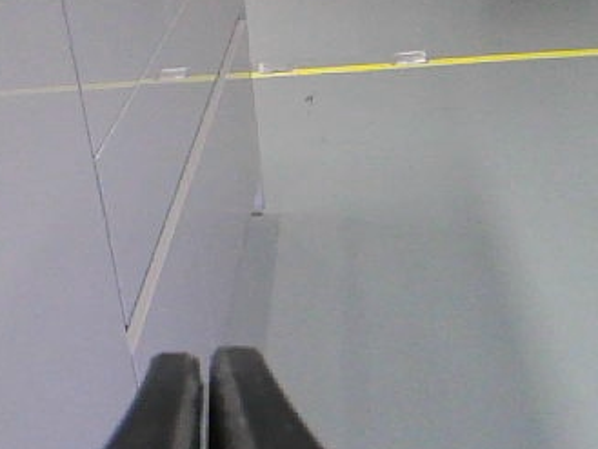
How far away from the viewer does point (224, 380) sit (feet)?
0.4 ft
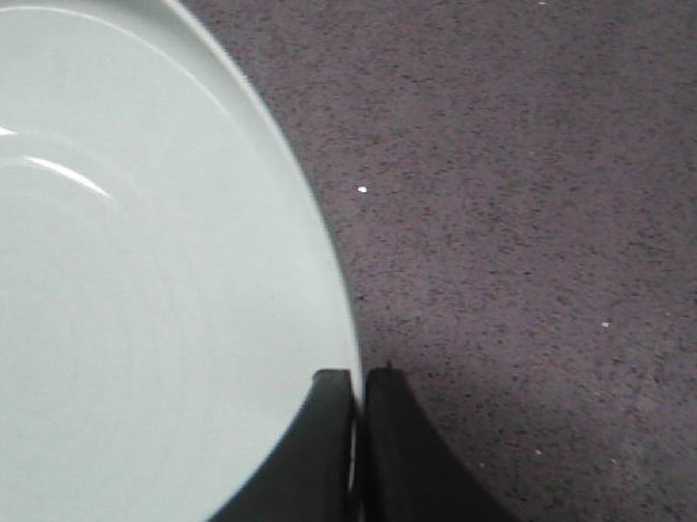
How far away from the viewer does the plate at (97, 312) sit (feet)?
0.6 ft
